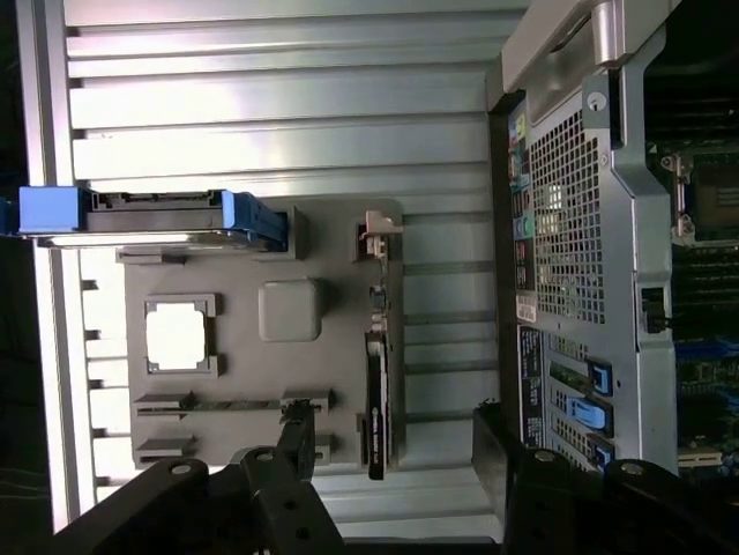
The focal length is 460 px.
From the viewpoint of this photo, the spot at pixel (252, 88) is 359 mm away.
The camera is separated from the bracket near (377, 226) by 236 mm.
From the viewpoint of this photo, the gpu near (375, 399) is 285 mm away.
